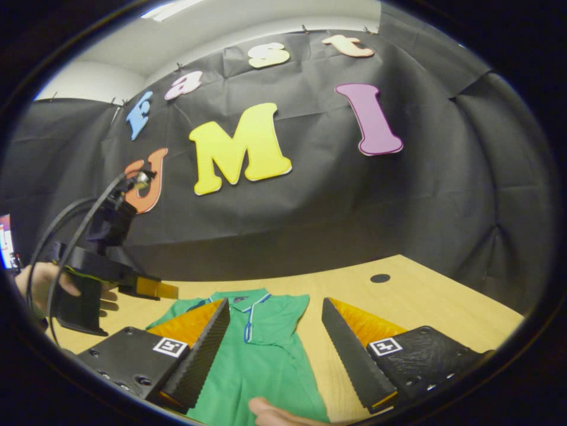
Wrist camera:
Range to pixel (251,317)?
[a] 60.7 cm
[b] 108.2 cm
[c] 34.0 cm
[c]

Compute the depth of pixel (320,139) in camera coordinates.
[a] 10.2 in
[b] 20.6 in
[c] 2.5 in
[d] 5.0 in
[b]

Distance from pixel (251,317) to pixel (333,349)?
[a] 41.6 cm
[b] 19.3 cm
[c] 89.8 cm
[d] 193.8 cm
[b]

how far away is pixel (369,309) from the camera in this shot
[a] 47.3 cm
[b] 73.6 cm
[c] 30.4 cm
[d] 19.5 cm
[c]

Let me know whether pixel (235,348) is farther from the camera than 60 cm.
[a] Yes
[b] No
[b]

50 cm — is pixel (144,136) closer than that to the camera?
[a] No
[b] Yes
[a]

